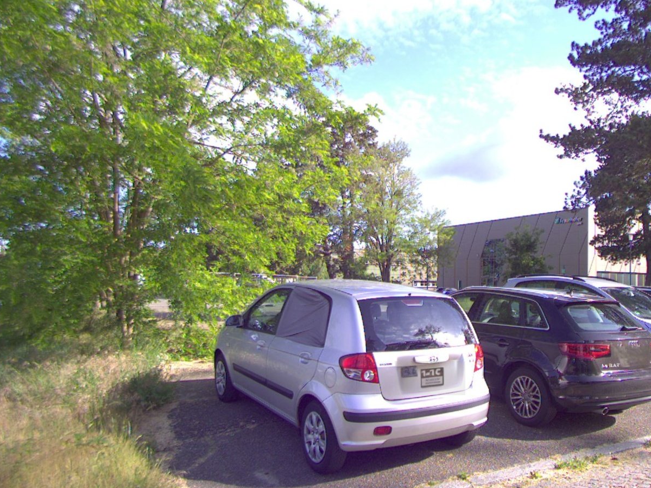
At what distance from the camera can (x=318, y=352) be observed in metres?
4.28

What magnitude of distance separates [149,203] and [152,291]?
4.22ft

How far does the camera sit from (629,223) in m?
43.2

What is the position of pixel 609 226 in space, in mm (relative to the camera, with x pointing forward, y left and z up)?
(48565, -27007, 1682)

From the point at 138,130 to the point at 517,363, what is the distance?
469 cm

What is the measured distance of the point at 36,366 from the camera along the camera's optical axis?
7255 millimetres

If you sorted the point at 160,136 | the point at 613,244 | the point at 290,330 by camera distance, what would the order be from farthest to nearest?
the point at 613,244
the point at 160,136
the point at 290,330

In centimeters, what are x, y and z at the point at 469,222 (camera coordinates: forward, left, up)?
(7487, -2063, 298)

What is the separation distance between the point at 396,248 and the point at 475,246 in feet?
104

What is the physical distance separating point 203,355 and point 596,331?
6.21 meters

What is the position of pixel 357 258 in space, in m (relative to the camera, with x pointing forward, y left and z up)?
(45.81, -2.83, -1.24)

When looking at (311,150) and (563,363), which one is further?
(311,150)

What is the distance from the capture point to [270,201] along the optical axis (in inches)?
420

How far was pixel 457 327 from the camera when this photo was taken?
4729mm

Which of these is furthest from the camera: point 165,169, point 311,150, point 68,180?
point 68,180

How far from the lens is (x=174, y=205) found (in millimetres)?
6097

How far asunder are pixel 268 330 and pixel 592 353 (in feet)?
10.7

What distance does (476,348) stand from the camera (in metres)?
4.69

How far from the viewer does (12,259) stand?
6703 millimetres

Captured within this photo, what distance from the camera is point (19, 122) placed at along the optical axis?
9189 mm

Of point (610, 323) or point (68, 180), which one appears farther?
point (68, 180)

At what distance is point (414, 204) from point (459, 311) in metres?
44.8

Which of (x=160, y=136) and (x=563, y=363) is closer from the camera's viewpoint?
(x=563, y=363)
